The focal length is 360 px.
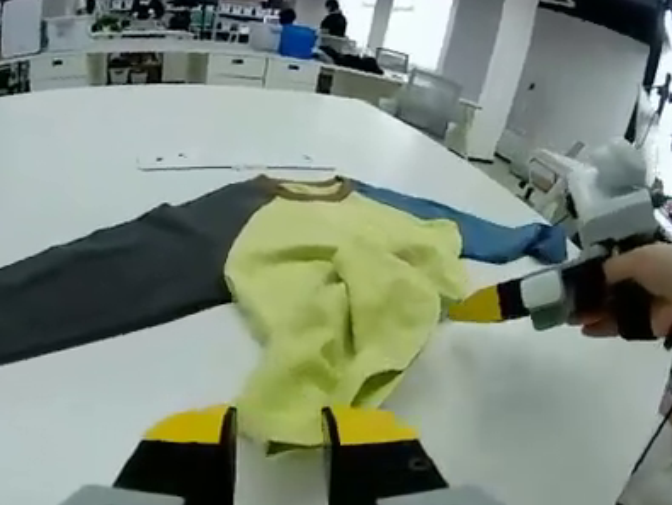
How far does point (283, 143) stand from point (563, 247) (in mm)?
507

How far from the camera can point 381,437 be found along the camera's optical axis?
9.0cm

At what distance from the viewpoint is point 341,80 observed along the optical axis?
3370mm

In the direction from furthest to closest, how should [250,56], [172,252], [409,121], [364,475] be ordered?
[409,121], [250,56], [172,252], [364,475]

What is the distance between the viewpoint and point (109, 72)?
3.377 m

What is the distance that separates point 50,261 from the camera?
0.230 m

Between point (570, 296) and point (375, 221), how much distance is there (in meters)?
0.250

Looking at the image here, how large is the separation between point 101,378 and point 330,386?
14.3 cm

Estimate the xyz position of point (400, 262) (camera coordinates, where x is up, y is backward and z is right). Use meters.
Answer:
(-0.008, -0.292, 0.053)

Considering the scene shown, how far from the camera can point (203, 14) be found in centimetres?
431.3

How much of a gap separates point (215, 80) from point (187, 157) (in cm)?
189.5

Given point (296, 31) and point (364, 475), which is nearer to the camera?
point (364, 475)

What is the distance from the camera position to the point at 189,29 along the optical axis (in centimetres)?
436.2

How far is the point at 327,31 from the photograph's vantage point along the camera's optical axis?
4.138 m

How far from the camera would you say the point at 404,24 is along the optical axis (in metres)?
5.248

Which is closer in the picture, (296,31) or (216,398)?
(216,398)

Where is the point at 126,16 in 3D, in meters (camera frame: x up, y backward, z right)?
(3.518, -3.722, -2.857)

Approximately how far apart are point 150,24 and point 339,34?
2.733 m

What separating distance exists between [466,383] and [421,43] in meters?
6.050

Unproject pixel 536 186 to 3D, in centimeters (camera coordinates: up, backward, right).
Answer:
(55.5, -269.2, 173.7)

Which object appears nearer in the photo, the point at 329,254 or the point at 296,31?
the point at 329,254

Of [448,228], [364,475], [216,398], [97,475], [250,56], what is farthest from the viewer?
[250,56]

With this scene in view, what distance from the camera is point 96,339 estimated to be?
7.66 inches
